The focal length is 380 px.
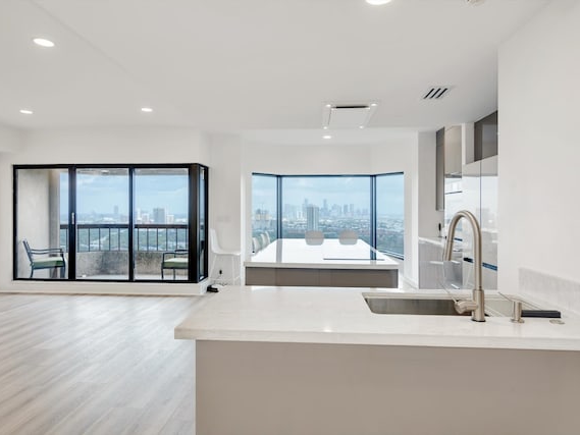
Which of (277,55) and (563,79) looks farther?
(277,55)

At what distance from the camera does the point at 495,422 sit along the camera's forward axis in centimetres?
136

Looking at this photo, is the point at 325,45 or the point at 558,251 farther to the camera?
the point at 325,45

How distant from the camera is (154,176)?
5941 millimetres

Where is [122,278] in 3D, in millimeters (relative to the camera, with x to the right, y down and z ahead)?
(-2624, 960, 5911)

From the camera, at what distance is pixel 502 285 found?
7.39 ft

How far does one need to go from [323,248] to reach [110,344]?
7.84 feet

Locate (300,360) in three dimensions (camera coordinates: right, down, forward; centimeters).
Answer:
(4, 54, 143)

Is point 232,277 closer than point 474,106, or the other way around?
point 474,106

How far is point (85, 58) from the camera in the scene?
313cm

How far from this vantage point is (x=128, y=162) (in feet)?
19.2

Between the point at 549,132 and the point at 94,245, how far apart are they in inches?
240

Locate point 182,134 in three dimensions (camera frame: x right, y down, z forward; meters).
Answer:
(-1.65, -1.27, 5.80)

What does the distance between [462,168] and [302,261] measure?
2009mm

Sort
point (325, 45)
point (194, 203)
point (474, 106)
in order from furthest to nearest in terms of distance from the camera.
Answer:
point (194, 203), point (474, 106), point (325, 45)

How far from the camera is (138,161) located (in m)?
5.82

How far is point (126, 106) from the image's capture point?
4605 mm

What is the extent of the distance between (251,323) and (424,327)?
1.92 ft

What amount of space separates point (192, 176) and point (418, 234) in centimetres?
374

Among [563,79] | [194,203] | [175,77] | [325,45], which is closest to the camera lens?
[563,79]

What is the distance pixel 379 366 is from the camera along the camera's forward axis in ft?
4.62

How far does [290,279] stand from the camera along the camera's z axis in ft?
10.6

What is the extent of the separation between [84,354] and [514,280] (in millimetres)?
3421
